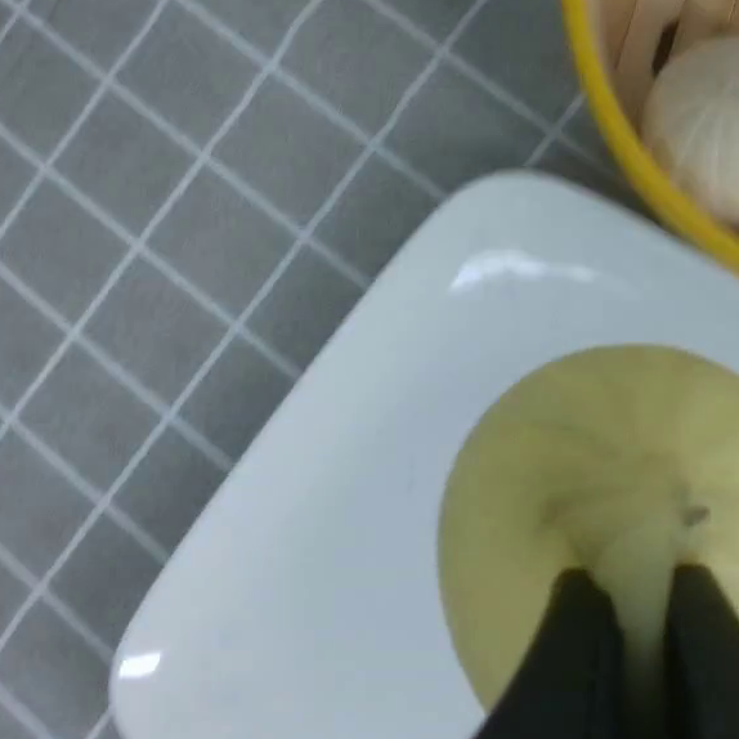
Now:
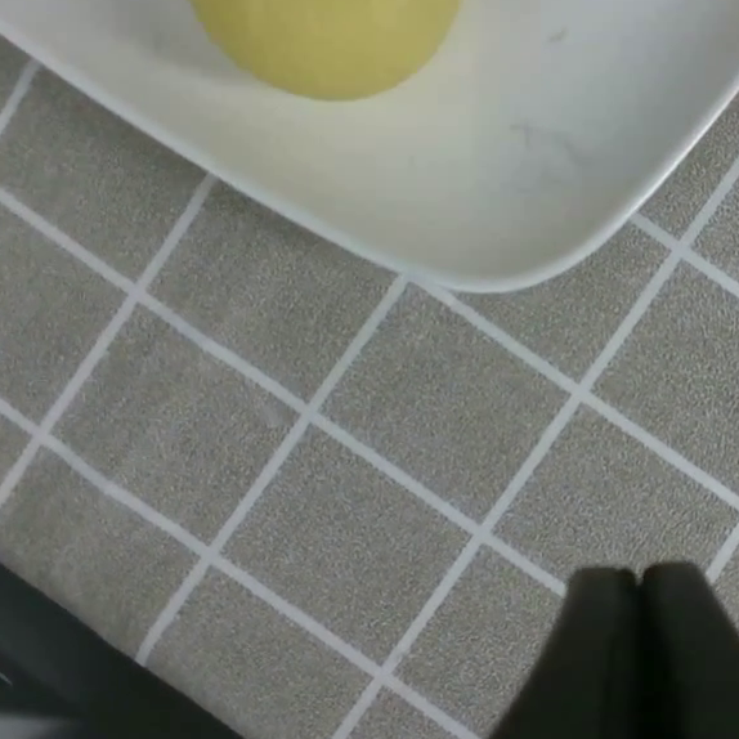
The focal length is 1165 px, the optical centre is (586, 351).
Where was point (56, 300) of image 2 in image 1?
out of view
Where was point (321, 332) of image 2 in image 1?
out of view
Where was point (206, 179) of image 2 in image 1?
out of view
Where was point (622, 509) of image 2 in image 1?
out of view
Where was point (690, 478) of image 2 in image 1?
out of view
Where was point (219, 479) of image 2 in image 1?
out of view
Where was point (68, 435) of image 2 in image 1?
out of view
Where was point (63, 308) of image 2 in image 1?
out of view
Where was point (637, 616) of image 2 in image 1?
on the gripper
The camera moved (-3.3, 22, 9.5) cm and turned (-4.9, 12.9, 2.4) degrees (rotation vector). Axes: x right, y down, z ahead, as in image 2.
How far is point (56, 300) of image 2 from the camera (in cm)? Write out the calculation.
Match in image 1: out of view, so can't triangulate
Depth ≈ 27.2 cm
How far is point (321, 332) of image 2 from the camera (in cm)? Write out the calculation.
Match in image 1: out of view, so can't triangulate
Depth ≈ 26.7 cm
